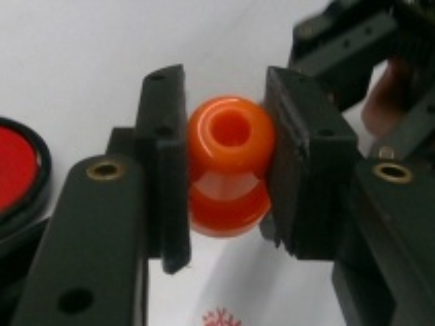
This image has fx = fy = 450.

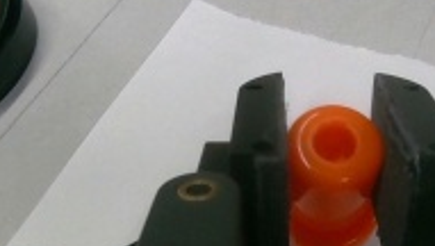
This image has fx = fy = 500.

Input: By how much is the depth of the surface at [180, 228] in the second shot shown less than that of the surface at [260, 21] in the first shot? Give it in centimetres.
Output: 28.2
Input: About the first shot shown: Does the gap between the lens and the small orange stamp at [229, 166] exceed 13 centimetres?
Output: No
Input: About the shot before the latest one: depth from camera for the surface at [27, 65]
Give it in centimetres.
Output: 26.3
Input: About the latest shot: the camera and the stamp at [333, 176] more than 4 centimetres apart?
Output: Yes
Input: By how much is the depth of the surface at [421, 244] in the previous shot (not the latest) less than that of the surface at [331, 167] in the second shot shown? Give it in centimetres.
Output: 3.0
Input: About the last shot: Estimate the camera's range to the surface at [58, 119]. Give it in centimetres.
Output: 14.2
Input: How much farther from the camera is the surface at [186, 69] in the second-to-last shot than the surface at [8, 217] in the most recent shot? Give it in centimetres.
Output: 16.4
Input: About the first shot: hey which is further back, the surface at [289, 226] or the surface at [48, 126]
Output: surface at [48, 126]
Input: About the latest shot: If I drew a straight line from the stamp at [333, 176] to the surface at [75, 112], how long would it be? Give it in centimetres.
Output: 8.0
